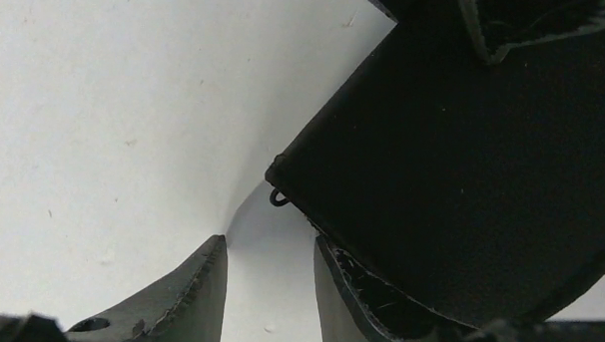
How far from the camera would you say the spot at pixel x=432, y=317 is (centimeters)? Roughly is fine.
8 centimeters
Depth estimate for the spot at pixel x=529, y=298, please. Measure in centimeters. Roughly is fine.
13 centimeters
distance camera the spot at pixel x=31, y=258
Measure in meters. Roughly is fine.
0.15 meters
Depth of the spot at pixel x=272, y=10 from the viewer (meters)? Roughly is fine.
0.15 meters
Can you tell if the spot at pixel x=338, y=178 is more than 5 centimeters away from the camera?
yep
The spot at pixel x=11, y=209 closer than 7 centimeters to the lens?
nope
